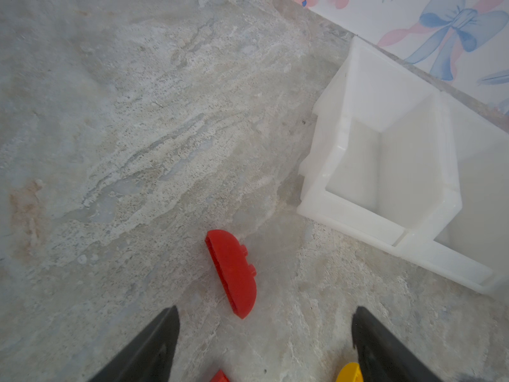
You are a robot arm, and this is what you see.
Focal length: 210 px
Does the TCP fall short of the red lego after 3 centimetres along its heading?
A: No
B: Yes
B
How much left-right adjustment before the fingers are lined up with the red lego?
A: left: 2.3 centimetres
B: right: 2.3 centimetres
A
